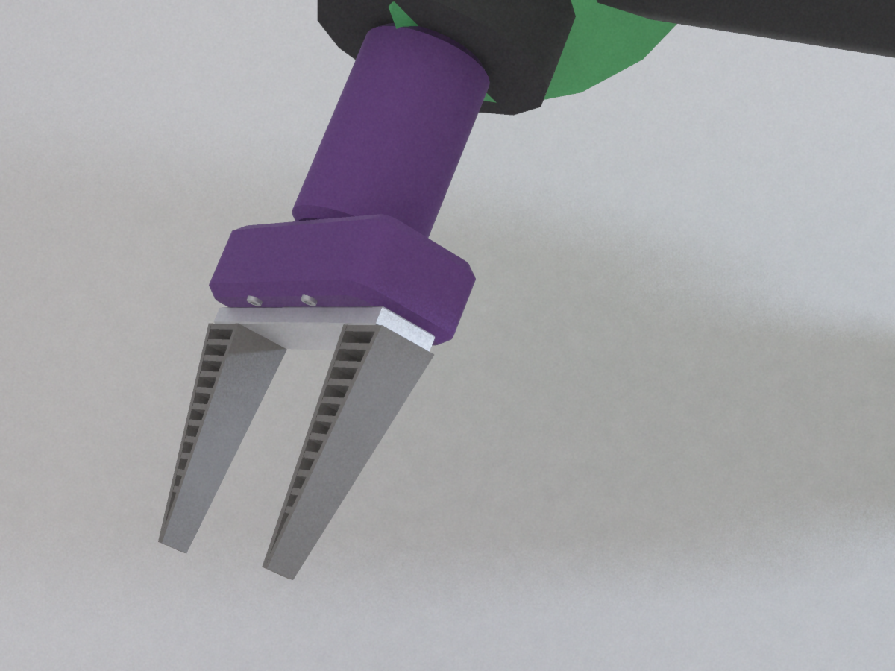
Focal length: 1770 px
The distance between the camera and point (344,197) comes out to 54.2 centimetres.
Point (709,613) lies at roughly 66.3 centimetres from the camera.
Going straight from point (790,32) to point (241,411) covers 21.1 centimetres.
Point (241,411) lies at roughly 57.6 centimetres from the camera.
The range from the camera to point (766,531) is 68.4 centimetres.
In camera coordinates, point (700,539) has a depth of 68.2 centimetres.
The range from the camera to point (288,335) is 56.5 centimetres.
